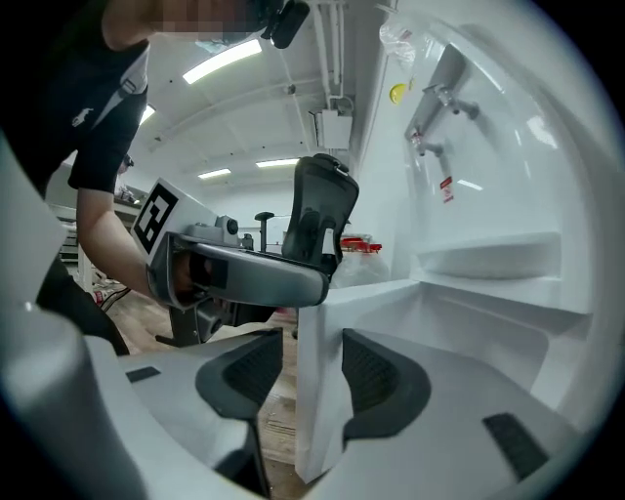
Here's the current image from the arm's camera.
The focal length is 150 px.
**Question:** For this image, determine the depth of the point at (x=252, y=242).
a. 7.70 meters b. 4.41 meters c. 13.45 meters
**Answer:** b. 4.41 meters

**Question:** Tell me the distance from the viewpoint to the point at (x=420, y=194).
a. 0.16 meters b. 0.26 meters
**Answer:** b. 0.26 meters

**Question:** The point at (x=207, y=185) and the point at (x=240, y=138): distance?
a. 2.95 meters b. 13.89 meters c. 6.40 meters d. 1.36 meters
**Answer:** a. 2.95 meters

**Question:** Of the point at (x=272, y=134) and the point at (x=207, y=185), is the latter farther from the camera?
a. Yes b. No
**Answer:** a. Yes

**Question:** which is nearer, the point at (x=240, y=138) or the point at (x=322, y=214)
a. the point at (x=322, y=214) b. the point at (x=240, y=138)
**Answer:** a. the point at (x=322, y=214)

